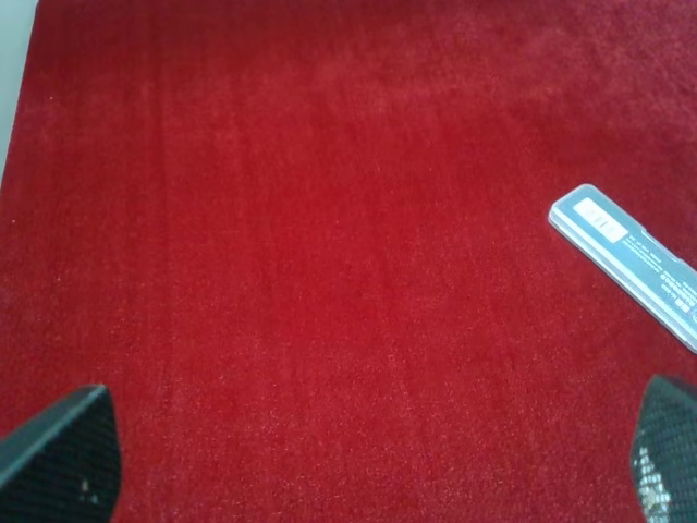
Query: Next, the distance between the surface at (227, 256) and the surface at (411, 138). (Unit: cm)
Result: 17.2 cm
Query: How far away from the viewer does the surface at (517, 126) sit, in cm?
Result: 51.7 cm
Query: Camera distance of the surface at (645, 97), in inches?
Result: 20.8 in
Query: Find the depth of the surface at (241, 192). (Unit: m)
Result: 0.498 m
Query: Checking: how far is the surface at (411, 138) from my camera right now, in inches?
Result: 20.4 in
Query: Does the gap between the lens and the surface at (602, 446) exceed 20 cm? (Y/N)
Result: Y
